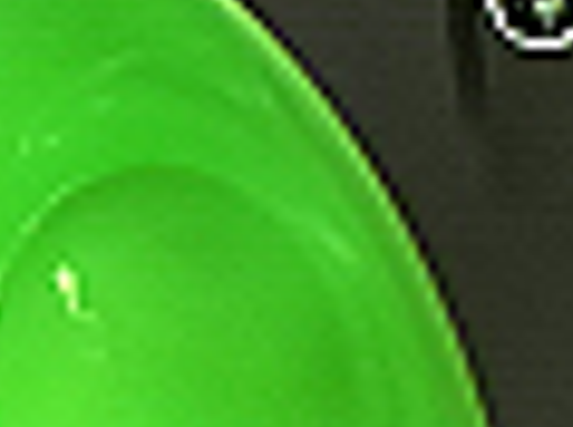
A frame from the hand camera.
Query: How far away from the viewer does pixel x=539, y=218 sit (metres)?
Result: 0.447
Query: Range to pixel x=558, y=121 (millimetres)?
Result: 448
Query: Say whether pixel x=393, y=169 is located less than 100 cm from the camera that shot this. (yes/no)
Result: Yes.
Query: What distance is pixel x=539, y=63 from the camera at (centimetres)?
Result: 45.2
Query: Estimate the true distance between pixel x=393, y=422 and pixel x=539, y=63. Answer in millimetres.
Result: 353
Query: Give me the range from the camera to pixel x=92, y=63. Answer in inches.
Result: 5.9
